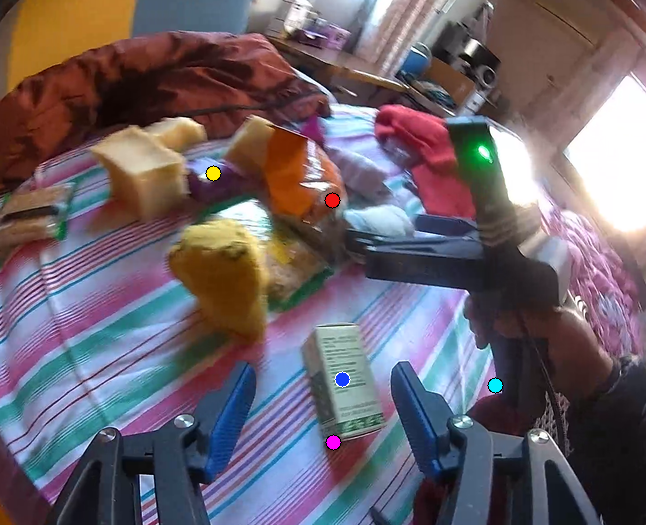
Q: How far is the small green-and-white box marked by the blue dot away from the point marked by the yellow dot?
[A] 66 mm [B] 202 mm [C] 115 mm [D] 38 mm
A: [B]
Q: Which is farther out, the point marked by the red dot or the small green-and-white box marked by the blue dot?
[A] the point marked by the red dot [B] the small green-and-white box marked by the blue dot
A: [A]
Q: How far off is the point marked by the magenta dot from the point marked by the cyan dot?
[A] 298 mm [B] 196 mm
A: [B]
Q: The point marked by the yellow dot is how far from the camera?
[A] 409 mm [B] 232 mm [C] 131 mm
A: [B]
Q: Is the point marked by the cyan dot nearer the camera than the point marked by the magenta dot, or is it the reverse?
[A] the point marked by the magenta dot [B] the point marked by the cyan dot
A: [A]
